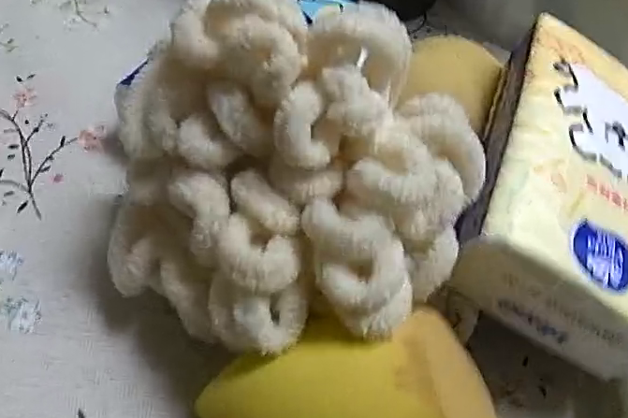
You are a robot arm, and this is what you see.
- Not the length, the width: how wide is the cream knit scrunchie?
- 6.6 centimeters
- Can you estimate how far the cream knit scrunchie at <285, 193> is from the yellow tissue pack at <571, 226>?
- 5.6 centimeters
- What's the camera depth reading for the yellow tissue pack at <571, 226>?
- 10.2 centimeters
